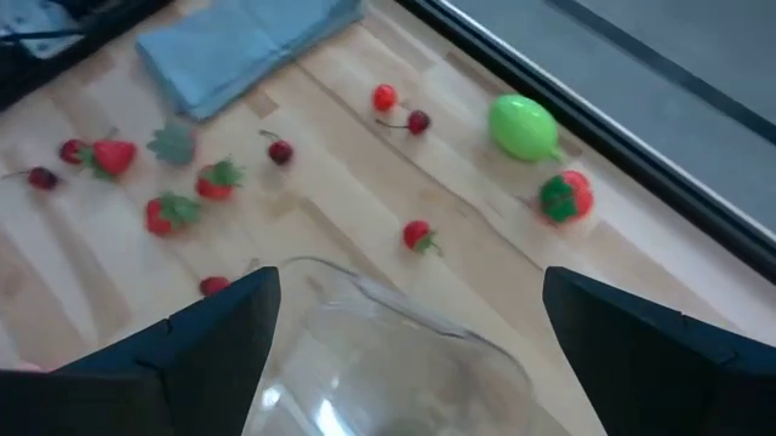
**Question:** Sweeping across the picture rightward, which of the red fruit near (383, 96) or the strawberry near (171, 210) gets touched last?
**Answer:** The red fruit

**Question:** If someone said the camera shows the cherry near (281, 150) on the gripper's left, would you disagree or agree?
**Answer:** Agree

**Question:** If the strawberry near (171, 210) should be pushed toward the red fruit near (383, 96), do the fingers go on its right or left side in the camera image?
**Answer:** Left

